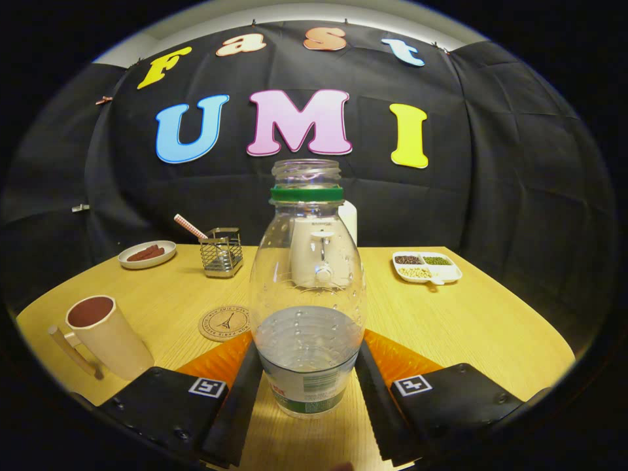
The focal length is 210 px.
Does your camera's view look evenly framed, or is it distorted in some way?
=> The view has strong fisheye distortion, with dark, curved borders around the edges.
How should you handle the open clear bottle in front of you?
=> Keep it upright and grip gently.
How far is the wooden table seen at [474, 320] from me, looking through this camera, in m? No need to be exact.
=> ~0.24 meters
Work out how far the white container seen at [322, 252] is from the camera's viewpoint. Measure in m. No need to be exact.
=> ~0.09 meters
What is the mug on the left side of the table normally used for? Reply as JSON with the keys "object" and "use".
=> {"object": "mug", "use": "holding drinks"}
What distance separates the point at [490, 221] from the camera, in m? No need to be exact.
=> ~0.60 meters
